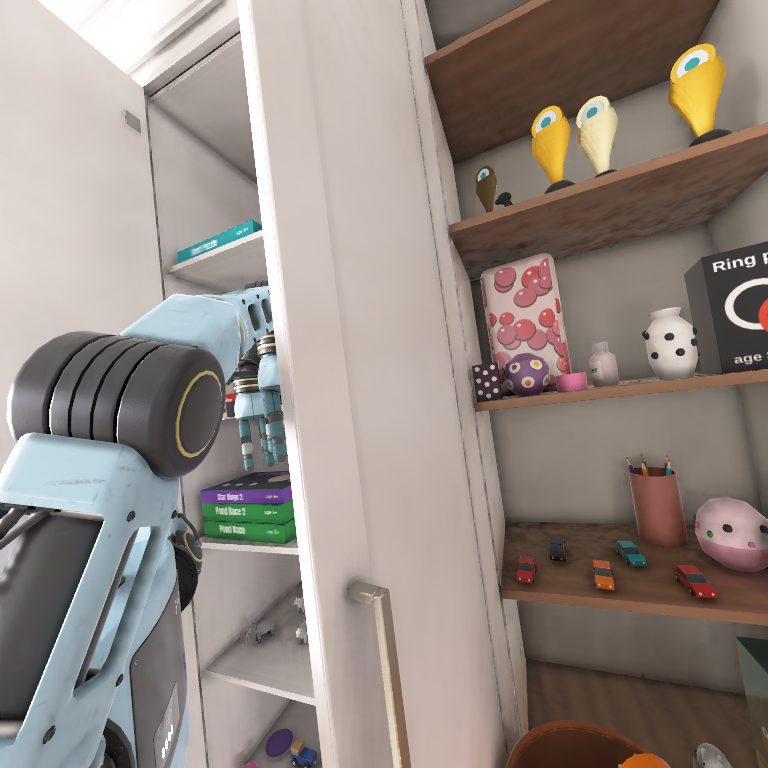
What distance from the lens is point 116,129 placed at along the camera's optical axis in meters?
0.869

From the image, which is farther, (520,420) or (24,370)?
(520,420)

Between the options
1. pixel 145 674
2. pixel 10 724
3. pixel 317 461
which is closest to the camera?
pixel 10 724

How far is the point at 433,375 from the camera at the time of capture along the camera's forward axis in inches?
19.14

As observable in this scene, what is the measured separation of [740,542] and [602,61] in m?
0.954

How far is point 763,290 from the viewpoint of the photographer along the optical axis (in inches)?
18.20

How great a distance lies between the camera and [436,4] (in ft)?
2.729

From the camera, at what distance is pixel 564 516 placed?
0.818 m

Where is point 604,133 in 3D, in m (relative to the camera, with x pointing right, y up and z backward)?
(0.386, 0.438, -0.565)

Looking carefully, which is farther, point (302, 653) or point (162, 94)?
point (162, 94)

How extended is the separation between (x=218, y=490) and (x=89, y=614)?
2.749 ft

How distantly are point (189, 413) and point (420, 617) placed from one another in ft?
1.115

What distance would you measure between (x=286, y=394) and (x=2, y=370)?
0.724 meters

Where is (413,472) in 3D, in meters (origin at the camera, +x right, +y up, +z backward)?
(0.037, -0.110, -0.400)

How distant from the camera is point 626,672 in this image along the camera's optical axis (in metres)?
0.769

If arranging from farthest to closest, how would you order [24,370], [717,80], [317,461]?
1. [717,80]
2. [317,461]
3. [24,370]

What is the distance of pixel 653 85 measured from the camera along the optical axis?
0.749 metres

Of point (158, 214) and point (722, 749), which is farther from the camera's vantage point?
point (158, 214)

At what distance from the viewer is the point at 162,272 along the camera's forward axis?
0.950 meters

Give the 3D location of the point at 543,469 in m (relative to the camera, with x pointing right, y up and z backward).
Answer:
(0.413, -0.221, -0.836)

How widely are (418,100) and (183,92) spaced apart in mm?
853

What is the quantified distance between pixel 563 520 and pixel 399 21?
1103 millimetres

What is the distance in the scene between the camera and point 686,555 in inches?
24.09
